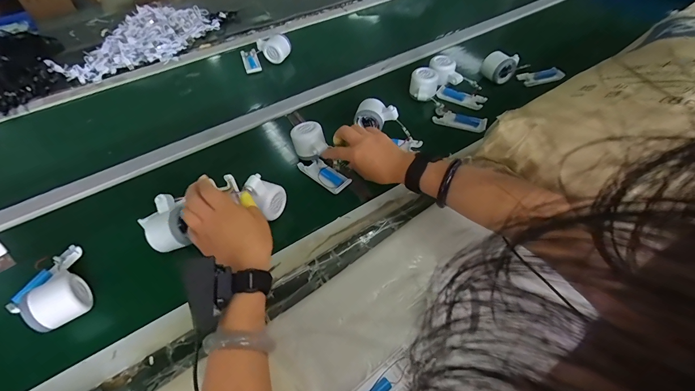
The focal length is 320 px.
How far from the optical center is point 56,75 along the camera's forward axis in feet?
2.65

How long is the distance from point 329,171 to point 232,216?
8.69 inches

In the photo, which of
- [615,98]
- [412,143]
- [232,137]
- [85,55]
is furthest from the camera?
[85,55]

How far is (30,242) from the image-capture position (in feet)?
1.73

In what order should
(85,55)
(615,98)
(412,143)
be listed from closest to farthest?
(615,98), (412,143), (85,55)

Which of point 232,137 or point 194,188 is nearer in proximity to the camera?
point 194,188

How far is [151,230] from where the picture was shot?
467 mm

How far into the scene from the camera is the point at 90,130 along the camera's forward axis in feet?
2.35

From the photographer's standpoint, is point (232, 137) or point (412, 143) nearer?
point (412, 143)

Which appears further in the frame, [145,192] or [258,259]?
[145,192]

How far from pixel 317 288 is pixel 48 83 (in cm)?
85.9

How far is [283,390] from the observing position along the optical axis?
0.37 meters

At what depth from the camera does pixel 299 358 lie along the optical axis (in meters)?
0.39

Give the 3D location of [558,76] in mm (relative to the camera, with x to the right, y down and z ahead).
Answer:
(484, -272, 734)

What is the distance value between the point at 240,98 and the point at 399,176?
53.0cm

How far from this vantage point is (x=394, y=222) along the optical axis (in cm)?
50.8

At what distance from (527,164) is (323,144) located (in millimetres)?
318

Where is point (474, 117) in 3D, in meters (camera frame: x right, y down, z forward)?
(0.260, -0.160, 0.657)

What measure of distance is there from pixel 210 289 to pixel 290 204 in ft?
1.42

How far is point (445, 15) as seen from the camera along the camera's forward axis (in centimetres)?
126.9

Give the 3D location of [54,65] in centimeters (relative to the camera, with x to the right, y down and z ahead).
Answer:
(-75.4, -33.5, 82.4)

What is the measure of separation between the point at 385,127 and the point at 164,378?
52.6 cm

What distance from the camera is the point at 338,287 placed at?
45.0cm
